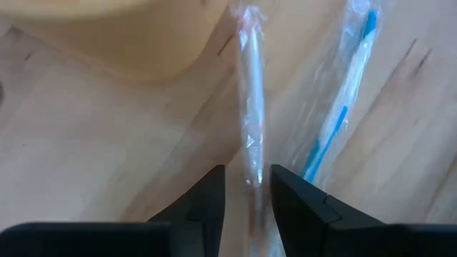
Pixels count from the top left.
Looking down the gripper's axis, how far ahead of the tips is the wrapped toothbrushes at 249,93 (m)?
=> About 0.023 metres along the axis.
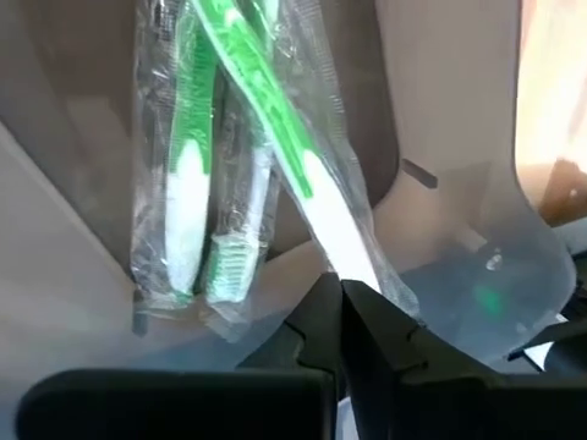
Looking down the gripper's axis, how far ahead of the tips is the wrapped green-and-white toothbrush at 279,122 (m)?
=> About 0.031 metres along the axis.
